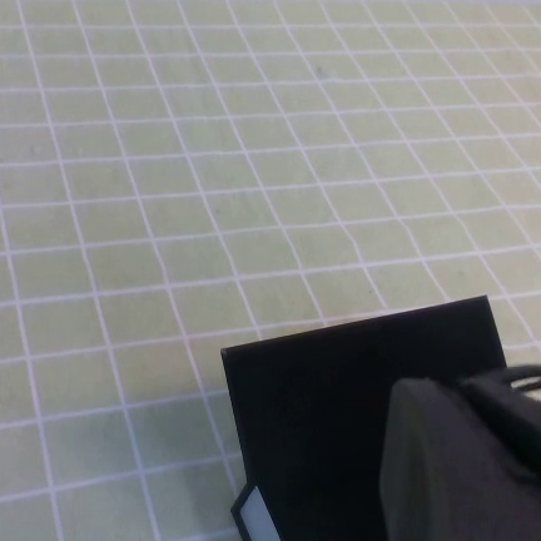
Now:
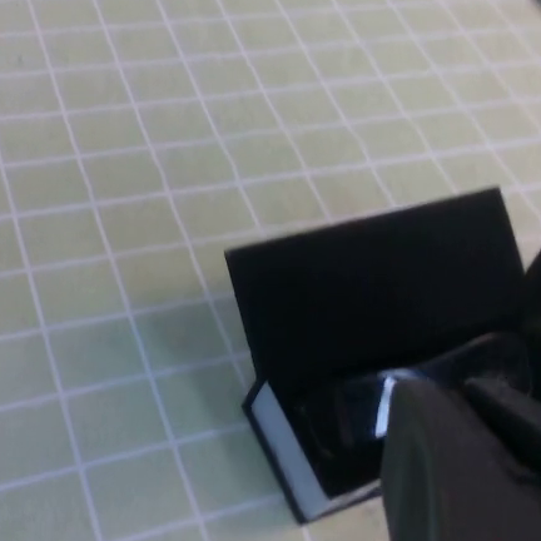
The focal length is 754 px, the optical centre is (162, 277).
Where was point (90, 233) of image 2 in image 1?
[90, 323]
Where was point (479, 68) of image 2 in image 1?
[469, 175]
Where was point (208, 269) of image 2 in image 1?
[203, 366]
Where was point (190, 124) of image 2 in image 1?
[191, 219]
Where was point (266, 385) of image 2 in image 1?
[256, 489]
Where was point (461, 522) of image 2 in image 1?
on the gripper
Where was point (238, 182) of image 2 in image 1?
[236, 277]
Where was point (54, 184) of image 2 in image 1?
[57, 273]
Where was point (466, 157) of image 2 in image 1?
[456, 262]
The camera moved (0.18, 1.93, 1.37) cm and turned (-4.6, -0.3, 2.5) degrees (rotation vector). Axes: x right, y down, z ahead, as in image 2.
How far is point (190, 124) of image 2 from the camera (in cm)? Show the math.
Same point in image 1: (191, 219)
Lens distortion: small
Corrected for the turn = (191, 219) rotated by (4.6, 0.3, -2.5) degrees = (191, 156)
Shift in y = 156 − 124 = 32 px
Pixels from centre = 156 − 277 = -121 px
Depth = (focal length × move down − pixels from centre × move ahead) / shift = (754 × 1.93 − (-121) × 1.37) / 32 = (1455.22 − (-165.77)) / 32 = 1620.99 / 32 = 50.7 cm
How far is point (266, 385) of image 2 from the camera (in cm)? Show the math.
Same point in image 1: (256, 489)
Lens distortion: small
Corrected for the turn = (256, 489) rotated by (4.6, 0.3, -2.5) degrees = (266, 421)
Shift in y = 421 − 385 = 36 px
Pixels from centre = 421 − 277 = 144 px
Depth = (focal length × move down − pixels from centre × move ahead) / shift = (754 × 1.93 − 144 × 1.37) / 36 = (1455.22 − 197.28) / 36 = 1257.94 / 36 = 34.9 cm
